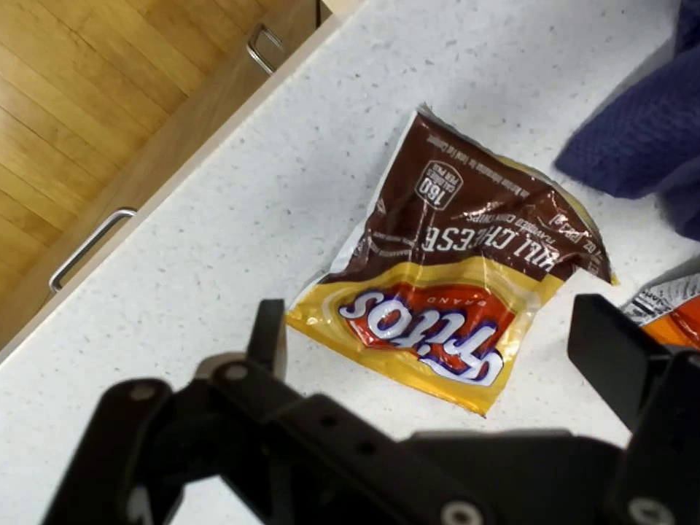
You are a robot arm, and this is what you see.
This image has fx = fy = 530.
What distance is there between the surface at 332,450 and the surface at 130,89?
about 110.5 centimeters
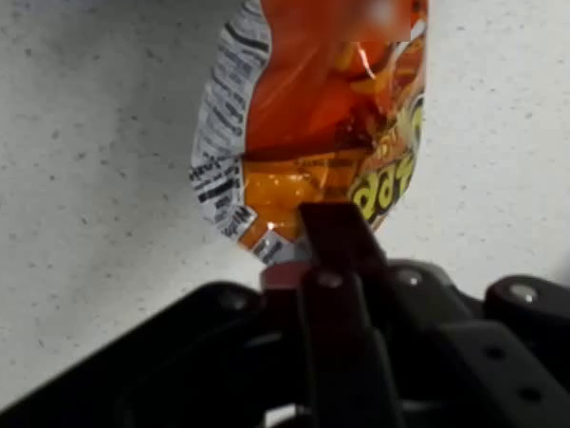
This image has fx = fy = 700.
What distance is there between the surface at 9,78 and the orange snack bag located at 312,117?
about 9.7 centimeters
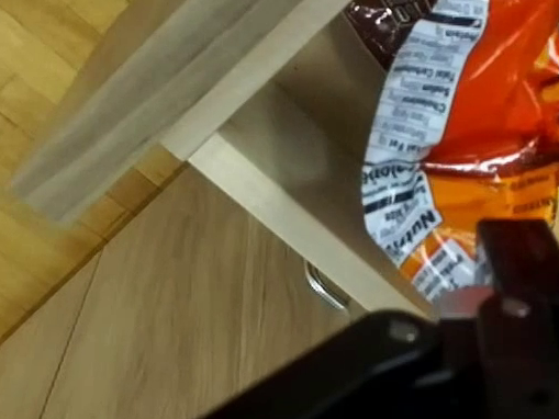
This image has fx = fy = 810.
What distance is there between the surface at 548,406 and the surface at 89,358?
about 76.5 centimeters
